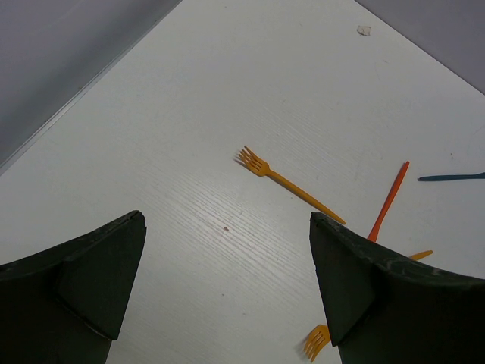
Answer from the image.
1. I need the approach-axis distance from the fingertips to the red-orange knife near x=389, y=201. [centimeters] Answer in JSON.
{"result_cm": 18.1}
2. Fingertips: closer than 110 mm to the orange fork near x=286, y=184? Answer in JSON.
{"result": false}
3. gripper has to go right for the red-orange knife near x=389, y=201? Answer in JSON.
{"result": true}
